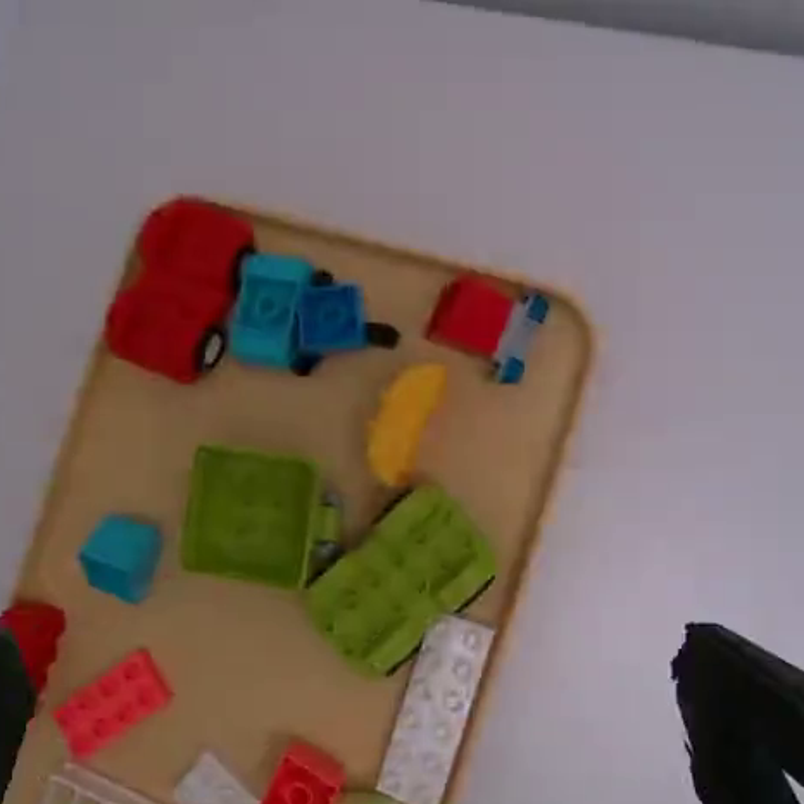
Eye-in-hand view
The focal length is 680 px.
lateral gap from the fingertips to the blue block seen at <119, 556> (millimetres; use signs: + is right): -123
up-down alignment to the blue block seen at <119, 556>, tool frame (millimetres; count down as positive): 148
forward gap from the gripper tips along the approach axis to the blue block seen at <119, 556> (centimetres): 21.7
